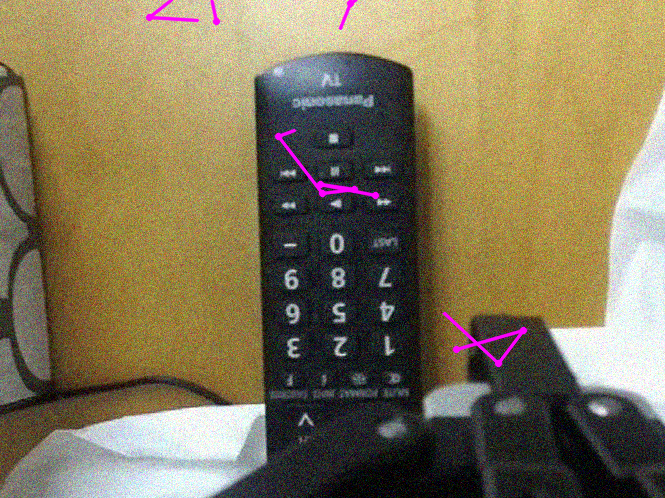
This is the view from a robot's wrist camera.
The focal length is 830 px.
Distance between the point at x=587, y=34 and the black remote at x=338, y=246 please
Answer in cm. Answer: around 10.9 centimeters
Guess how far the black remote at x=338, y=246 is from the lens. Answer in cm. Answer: around 25.7 centimeters
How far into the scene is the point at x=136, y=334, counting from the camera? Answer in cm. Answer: around 28.9 centimeters
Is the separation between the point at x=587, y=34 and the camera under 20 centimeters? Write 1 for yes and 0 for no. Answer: 0
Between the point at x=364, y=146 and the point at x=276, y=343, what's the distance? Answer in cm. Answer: around 6.7 centimeters
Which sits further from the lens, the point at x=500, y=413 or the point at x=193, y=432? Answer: the point at x=193, y=432
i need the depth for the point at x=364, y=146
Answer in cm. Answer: around 25.8 centimeters
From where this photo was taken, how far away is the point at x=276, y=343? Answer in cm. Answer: around 26.0 centimeters
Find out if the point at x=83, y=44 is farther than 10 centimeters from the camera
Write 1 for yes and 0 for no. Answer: 1
